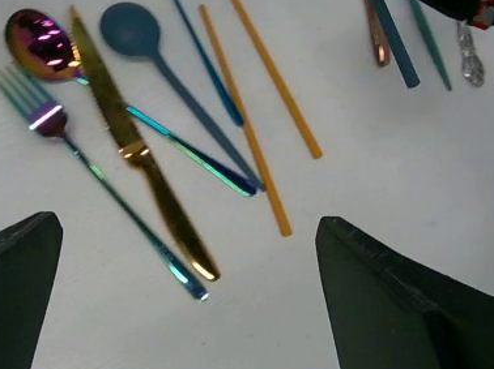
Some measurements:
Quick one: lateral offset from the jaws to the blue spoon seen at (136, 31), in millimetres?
Close to 45 mm to the left.

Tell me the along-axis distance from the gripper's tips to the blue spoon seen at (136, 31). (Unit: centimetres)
About 21.9 cm along the axis.

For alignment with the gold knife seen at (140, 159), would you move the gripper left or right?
Going by the photo, left.

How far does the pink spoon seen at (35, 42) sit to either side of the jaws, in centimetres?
Approximately 10.3 cm to the left.

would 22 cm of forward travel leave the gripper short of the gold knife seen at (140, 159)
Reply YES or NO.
NO.

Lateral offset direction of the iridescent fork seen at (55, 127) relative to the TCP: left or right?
I'd say left.

